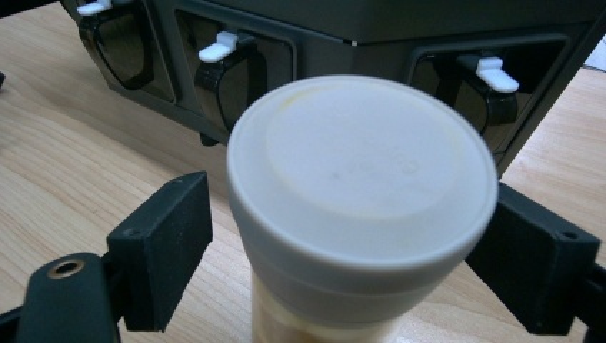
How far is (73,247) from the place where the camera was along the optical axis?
17.2 cm

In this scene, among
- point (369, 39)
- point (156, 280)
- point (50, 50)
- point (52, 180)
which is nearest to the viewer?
point (156, 280)

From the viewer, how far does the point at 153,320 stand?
2.57 inches

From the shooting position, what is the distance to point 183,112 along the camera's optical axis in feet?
0.73

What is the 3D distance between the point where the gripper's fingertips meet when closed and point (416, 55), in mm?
66

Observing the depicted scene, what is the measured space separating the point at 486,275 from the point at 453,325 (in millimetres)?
85

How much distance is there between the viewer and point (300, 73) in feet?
0.46

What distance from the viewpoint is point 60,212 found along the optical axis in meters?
0.19

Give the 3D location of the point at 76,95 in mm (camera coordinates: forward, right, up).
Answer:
(278, -203, 69)

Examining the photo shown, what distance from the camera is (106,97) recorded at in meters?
0.28

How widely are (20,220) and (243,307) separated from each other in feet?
0.48

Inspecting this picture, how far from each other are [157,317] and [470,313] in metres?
0.15

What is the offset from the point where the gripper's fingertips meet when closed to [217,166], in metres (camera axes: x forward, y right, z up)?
(0.106, -0.068, 0.010)

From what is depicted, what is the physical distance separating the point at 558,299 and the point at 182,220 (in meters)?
0.09

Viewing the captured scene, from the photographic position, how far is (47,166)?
215 mm

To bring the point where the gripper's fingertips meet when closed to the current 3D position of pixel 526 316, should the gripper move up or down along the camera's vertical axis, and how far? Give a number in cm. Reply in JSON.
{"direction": "down", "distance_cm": 2.6}

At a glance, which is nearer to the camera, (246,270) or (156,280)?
(156,280)

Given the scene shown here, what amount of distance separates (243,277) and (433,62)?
5.36 inches

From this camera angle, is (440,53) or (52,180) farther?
(52,180)

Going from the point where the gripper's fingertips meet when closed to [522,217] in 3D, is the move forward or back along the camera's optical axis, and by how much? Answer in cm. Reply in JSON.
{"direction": "back", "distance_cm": 4.2}

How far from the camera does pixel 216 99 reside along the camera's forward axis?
14.6 centimetres

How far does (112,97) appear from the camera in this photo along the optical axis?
0.903ft

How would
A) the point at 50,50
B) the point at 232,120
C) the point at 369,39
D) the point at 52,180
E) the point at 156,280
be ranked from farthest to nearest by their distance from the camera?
1. the point at 50,50
2. the point at 52,180
3. the point at 232,120
4. the point at 369,39
5. the point at 156,280

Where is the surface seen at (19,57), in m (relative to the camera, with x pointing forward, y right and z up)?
(0.323, -0.295, 0.119)

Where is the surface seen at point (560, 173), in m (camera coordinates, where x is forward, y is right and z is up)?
(0.221, 0.185, -0.001)

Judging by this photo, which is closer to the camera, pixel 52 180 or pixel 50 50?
pixel 52 180

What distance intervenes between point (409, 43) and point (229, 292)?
0.14 metres
